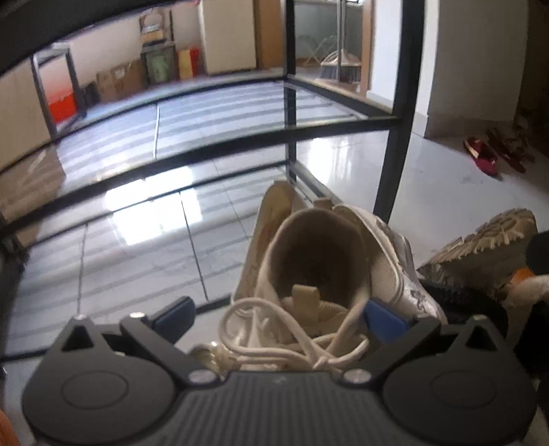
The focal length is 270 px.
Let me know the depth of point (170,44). 212.1 cm
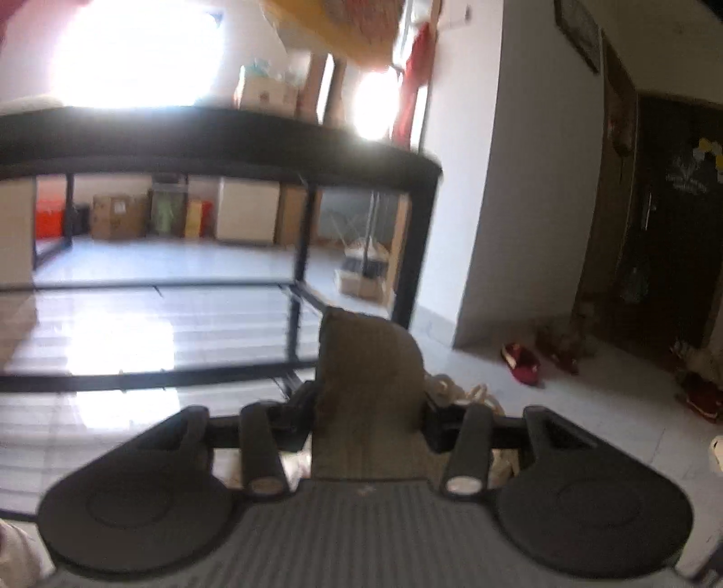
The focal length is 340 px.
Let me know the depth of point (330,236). 289.8 cm
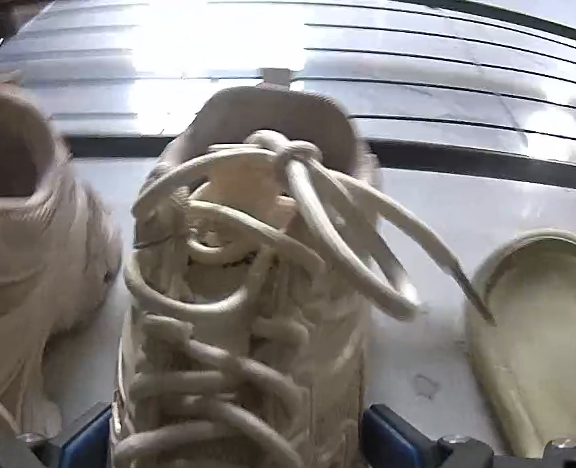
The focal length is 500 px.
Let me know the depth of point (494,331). 25.5 cm
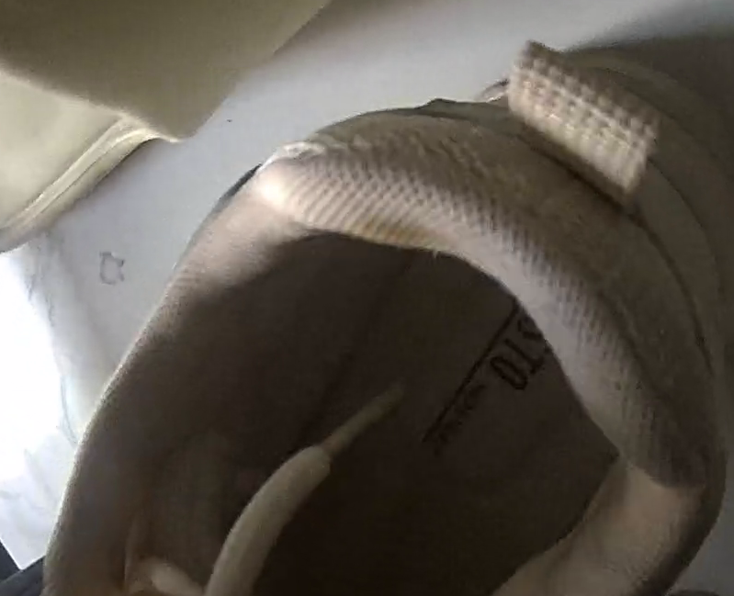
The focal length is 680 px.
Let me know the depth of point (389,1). 19.2 cm
